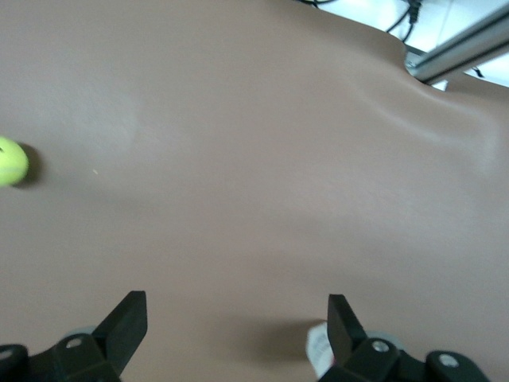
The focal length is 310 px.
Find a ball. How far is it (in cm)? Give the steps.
Position in the image: (13, 157)
Edges: (14, 142), (14, 183)
Size in the image = 183 − 142 = 41 px
True size ≈ 5.8 cm
Depth = focal length × true size / size in the image = 310 × 5.8 / 41 = 43.9 cm
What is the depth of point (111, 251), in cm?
48.3
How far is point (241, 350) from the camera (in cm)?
51.0
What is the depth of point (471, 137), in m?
0.521
